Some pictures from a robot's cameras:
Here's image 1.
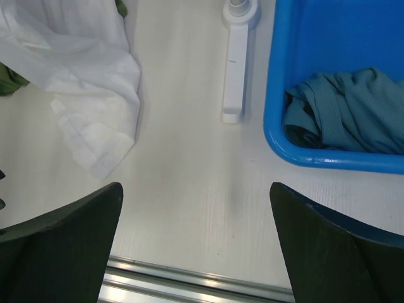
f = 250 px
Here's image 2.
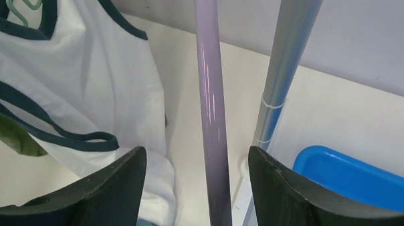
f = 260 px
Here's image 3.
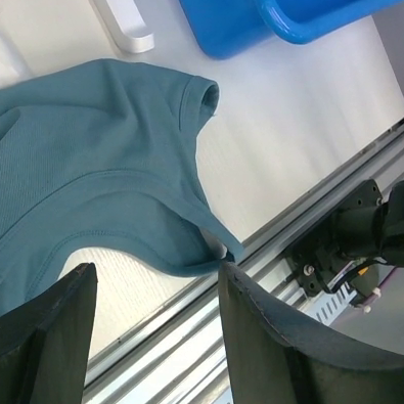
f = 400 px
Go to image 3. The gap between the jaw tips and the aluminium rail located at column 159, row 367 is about 10.6 in.
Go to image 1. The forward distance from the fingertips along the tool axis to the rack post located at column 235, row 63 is 10.7 in.
